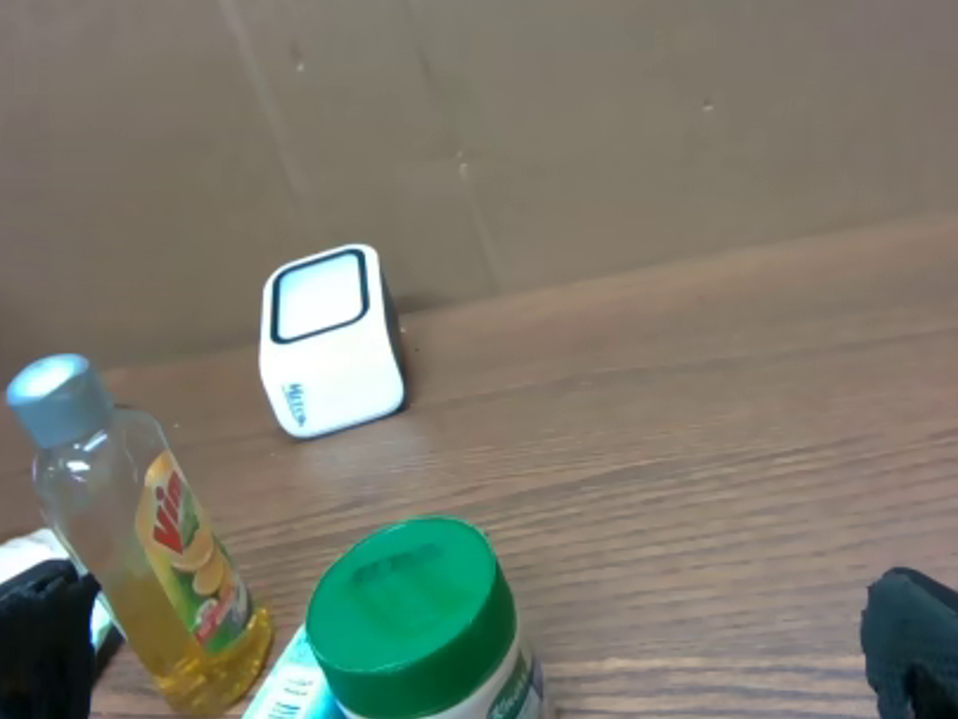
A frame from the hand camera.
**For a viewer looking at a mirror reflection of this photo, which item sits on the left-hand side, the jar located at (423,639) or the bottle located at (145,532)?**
the jar

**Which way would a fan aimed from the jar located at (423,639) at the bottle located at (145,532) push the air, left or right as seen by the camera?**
left

